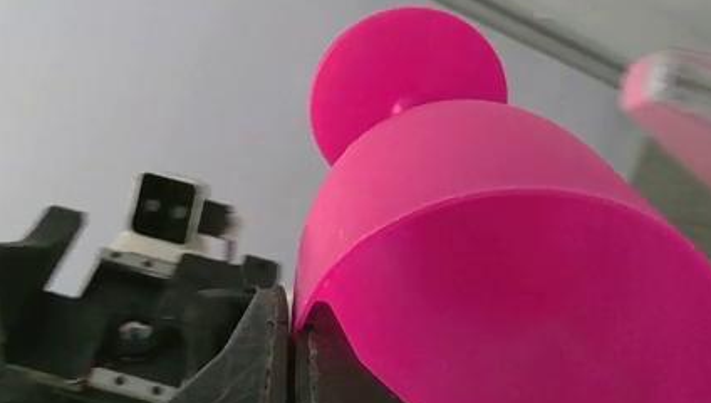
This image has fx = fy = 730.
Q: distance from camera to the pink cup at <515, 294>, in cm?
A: 17.9cm
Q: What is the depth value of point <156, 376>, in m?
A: 0.376m
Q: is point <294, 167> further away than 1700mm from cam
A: no
